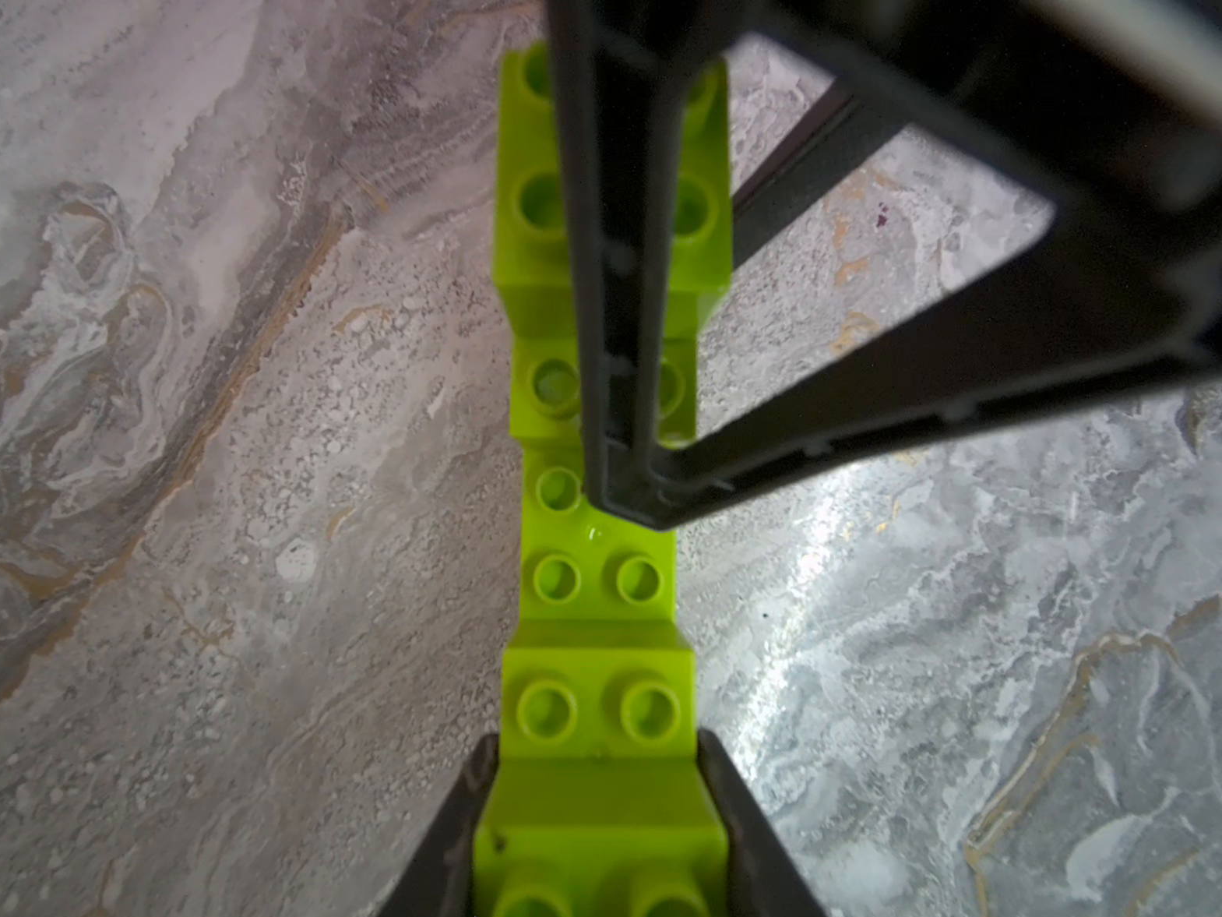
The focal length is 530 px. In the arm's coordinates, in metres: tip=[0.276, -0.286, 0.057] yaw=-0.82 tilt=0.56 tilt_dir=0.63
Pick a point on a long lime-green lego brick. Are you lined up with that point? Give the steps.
Long lime-green lego brick: pixel (602, 845)
Where the gripper would land: (600, 755)
Error right in the image ≈ -0.002 m
Error up in the image ≈ 0.003 m
Image right, in the arm's axes = (cos(yaw), sin(yaw)) = (cos(-0.82), sin(-0.82)) = (0.682, -0.731)
Image up, in the arm's axes = (-sin(yaw), cos(yaw)) = (0.731, 0.682)
Move = error right * image right + error up * image up = -0.002 * (0.682, -0.731) + 0.003 * (0.731, 0.682) = (0.001, 0.004) m
Target = tip + move = (0.276, -0.286) + (0.001, 0.004) = (0.277, -0.282) m
Distance to move = sqrt(0.001^2 + 0.004^2) = 0.004 m
Lined up (within 0.02 m)? 0.004 < 0.02, so yes
